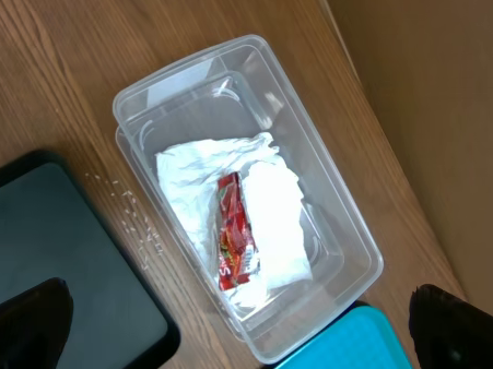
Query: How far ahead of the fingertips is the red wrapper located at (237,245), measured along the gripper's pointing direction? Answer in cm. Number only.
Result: 26.5
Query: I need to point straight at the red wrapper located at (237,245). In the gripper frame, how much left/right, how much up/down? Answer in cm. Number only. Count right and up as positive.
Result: [-0.7, -18.5]
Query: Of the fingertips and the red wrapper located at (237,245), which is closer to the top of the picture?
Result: the red wrapper located at (237,245)
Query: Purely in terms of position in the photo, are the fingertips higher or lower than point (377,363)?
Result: higher
